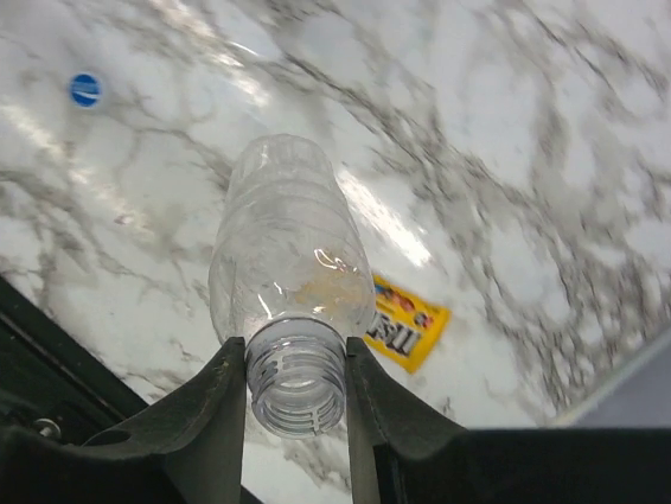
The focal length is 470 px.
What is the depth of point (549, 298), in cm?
42.2
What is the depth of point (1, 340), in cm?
41.1
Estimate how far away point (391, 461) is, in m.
0.064
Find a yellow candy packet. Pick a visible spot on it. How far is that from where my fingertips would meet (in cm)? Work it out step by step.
Where the fingertips would meet: at (298, 348), depth ≈ 14.9 cm
Yellow candy packet: at (409, 329), depth ≈ 40.4 cm
Forward = object depth - fingertip depth = 40.4 - 14.9 = 25.5 cm
Right of the fingertips ≈ 8.6 cm
Down from the fingertips ≈ 1.7 cm
Total distance = √(forward² + right² + down²) = √(25.5² + 8.6² + 1.7²) = 27.0 cm
